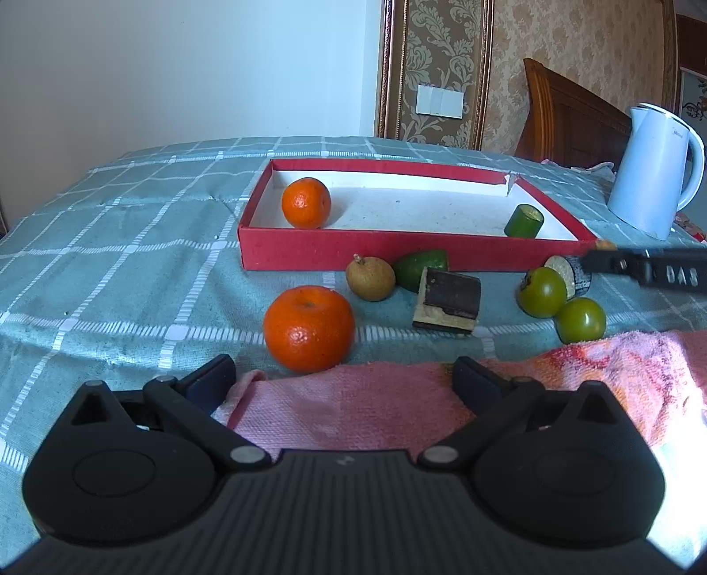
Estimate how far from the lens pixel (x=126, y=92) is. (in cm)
63.6 centimeters

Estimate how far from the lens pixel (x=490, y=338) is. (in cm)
18.2 centimeters

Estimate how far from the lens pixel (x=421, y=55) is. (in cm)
77.4 centimeters

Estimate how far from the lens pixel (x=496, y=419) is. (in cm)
7.2 centimeters

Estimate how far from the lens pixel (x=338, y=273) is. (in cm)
23.1 centimeters

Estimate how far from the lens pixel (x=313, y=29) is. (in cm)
72.1 centimeters

